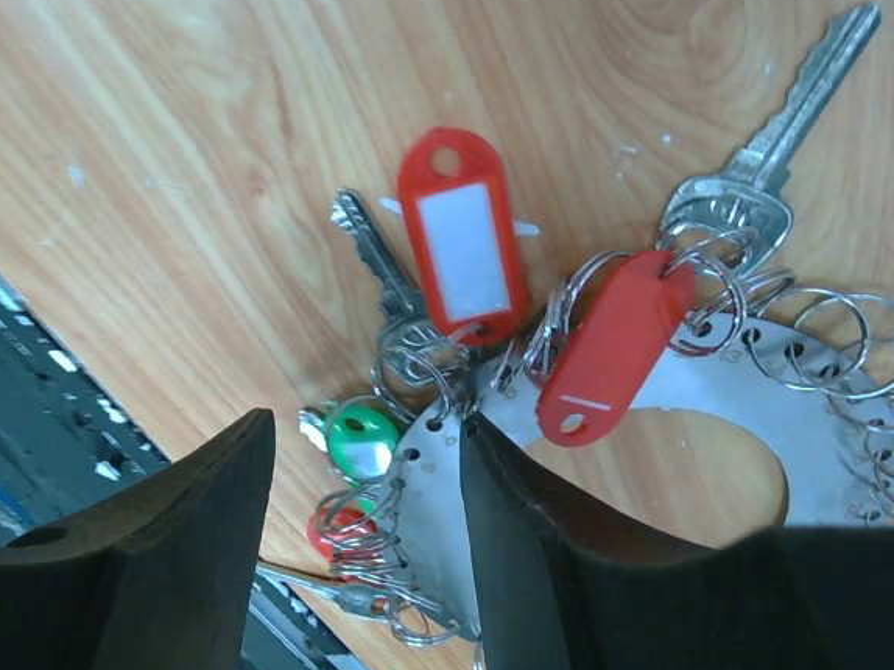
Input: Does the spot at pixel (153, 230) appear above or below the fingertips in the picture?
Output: In the picture, the spot at pixel (153, 230) is above the fingertips.
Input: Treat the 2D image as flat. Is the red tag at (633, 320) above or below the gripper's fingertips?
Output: In the 2D image, the red tag at (633, 320) is above the gripper's fingertips.
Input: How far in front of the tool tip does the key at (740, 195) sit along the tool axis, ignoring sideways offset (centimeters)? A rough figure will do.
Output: The forward distance from the fingertips along the gripper's axis to the key at (740, 195) is 2 centimeters.
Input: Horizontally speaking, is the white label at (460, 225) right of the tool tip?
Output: Yes.
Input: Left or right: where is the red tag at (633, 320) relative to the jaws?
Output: The lateral correction needed for the red tag at (633, 320) is to the right.
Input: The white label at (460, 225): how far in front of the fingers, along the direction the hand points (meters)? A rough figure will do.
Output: The white label at (460, 225) lies ahead of the gripper tips, along the gripper axis, by 0.02 meters.
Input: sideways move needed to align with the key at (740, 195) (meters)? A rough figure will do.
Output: Seen from the wrist camera, the key at (740, 195) is offset from the fingertips by 0.08 meters to the right.
